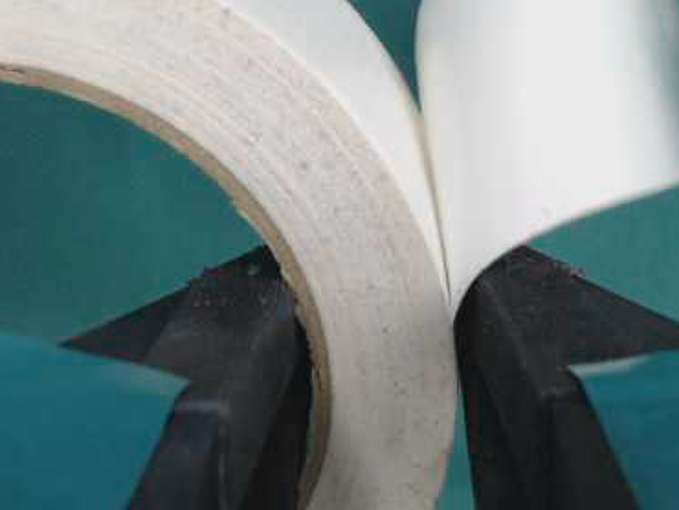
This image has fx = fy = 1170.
If I'm looking through this camera, how far away is pixel (408, 224)? (Unit: metres) Tell me briefly.

It's about 0.121 m away.

Point to the duct tape, then give the depth in metres. Not visible? Then just say "n/a".

(147, 54), 0.114 m

depth of pixel (593, 257)
(Unit: metres) Tell me briefly.

It's 0.275 m away.

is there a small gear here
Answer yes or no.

no

